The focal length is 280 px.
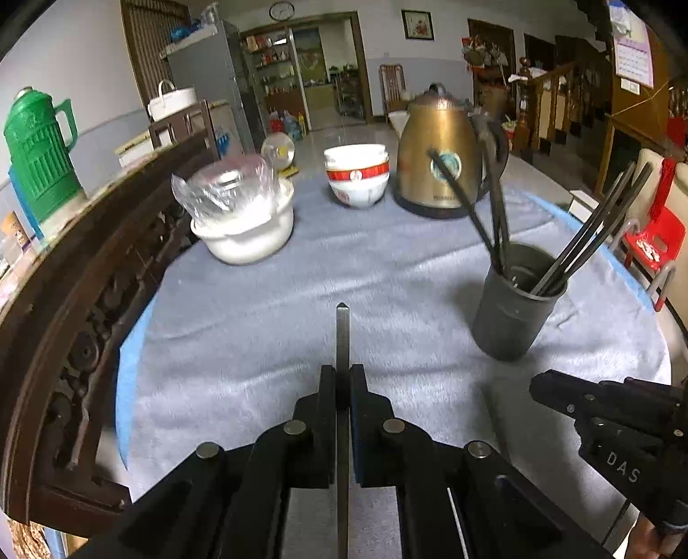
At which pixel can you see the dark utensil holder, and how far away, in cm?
[515, 303], 20.3 cm

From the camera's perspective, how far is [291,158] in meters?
2.374

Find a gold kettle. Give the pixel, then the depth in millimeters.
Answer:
[446, 154], 390 millimeters

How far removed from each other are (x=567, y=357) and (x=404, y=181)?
0.379m

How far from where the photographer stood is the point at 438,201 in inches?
17.31

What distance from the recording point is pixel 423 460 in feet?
0.193

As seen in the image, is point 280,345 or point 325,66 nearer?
point 280,345

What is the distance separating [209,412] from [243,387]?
0.161 ft

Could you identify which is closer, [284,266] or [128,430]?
[128,430]

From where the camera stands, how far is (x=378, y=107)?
12.547 feet

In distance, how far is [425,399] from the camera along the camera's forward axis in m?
0.238

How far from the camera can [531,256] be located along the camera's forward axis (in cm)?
23.7

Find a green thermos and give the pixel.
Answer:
[38,154]

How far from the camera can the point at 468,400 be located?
0.751ft

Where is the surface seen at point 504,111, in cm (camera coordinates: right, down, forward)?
(262.9, -281.8, 337.7)

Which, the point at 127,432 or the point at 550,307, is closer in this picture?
the point at 550,307

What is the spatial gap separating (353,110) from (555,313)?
16.564 feet

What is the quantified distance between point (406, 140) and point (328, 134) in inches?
148.21

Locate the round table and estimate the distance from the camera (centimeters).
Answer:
(248, 335), 32.4 centimeters

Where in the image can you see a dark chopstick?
(342, 335)

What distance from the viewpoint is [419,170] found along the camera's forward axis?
0.425 m

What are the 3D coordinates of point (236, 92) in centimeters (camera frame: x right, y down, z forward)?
(-99.9, -180.4, 206.2)
